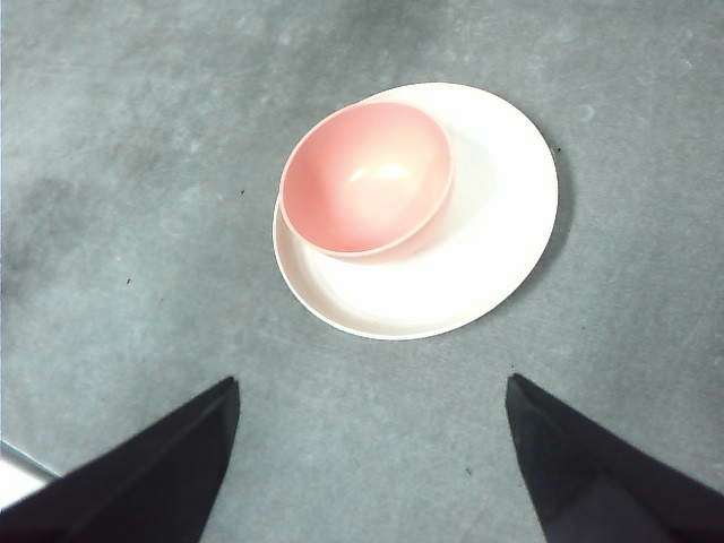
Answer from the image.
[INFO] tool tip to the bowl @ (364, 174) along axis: 29.3 centimetres
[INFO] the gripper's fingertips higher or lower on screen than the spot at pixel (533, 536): higher
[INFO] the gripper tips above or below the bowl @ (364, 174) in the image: below
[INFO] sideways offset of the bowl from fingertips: left 0.5 centimetres
